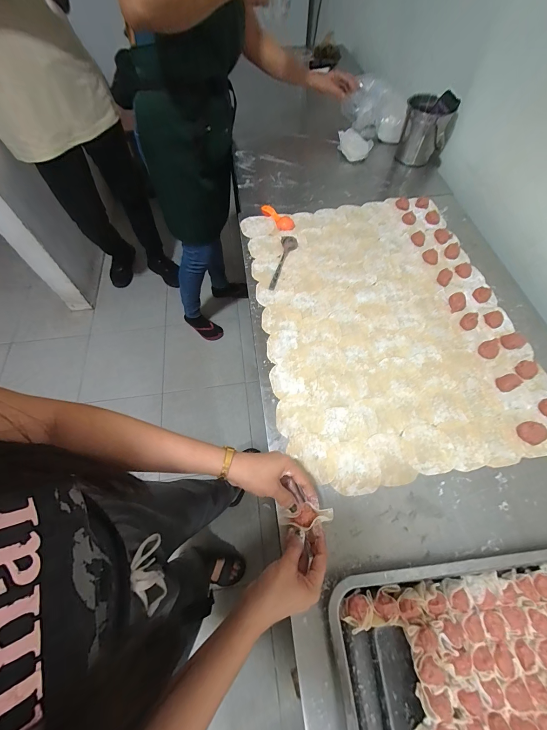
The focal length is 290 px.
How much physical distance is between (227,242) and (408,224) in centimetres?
77.3

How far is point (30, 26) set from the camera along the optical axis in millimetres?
916

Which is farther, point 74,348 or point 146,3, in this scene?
point 74,348

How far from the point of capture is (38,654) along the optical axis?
15.1cm

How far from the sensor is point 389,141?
2.973 ft

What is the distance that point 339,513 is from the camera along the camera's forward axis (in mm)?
444

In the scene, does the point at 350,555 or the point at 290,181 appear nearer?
the point at 350,555

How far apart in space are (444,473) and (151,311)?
5.200ft

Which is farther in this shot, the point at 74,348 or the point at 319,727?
the point at 74,348

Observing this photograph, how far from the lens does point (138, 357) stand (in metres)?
1.51

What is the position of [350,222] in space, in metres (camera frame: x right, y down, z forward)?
(0.197, -0.364, 0.748)

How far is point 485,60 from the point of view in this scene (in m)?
0.66

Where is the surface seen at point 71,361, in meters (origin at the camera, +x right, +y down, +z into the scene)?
(-1.031, -0.020, 1.494)

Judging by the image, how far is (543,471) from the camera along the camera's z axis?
0.47 m

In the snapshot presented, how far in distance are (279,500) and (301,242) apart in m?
0.58

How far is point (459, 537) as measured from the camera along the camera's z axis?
429 mm

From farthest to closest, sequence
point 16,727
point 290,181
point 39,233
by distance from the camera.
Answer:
point 39,233 > point 290,181 > point 16,727

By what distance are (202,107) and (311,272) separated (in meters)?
0.62

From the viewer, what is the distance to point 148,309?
5.416 ft

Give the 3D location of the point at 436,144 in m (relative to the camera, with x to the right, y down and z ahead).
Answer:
(0.454, -0.617, 0.819)

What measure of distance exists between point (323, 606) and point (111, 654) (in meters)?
0.27

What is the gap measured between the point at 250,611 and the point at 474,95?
1.11 m

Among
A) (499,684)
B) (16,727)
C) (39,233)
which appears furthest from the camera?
(39,233)
